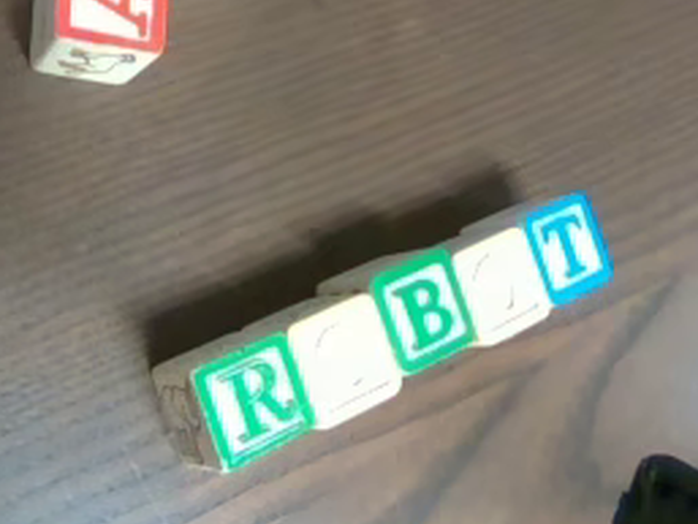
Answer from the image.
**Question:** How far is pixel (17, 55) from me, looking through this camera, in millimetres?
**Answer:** 236 millimetres

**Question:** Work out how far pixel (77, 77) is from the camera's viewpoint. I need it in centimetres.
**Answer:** 24.4 centimetres

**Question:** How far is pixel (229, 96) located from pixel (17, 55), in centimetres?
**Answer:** 6.7 centimetres

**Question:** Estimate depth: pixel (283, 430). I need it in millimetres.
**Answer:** 238 millimetres

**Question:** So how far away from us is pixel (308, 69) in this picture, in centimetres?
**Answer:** 28.9 centimetres

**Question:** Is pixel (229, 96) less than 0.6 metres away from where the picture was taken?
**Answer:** Yes

